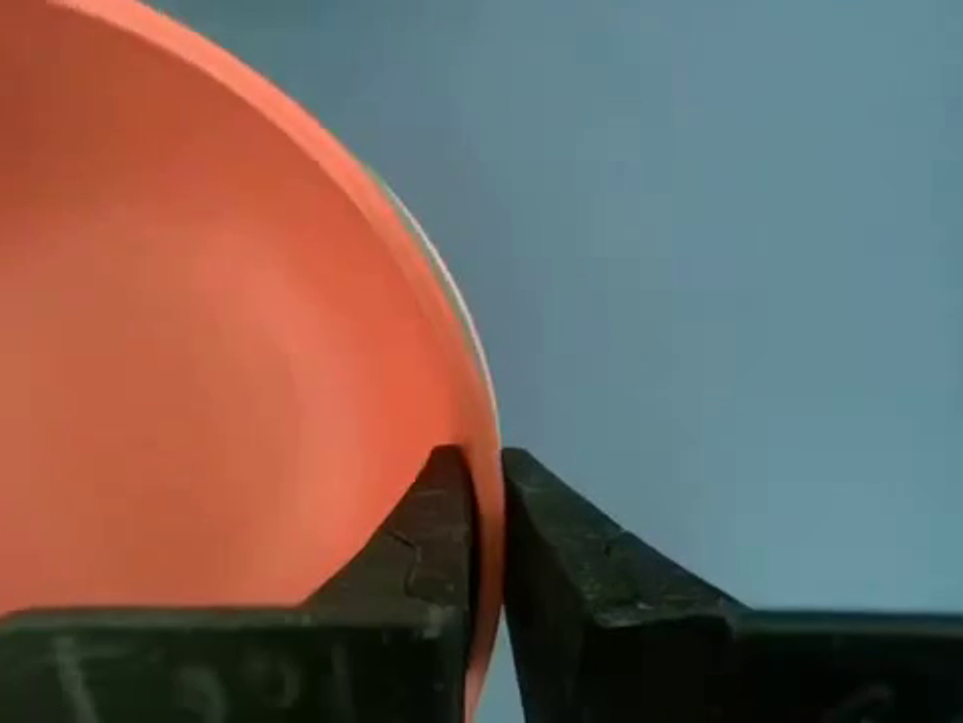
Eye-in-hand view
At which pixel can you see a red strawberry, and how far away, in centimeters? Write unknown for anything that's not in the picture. unknown
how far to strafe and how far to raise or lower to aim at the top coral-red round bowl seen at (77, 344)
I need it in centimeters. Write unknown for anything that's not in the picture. Approximately 7.5 cm left and 1.6 cm up.
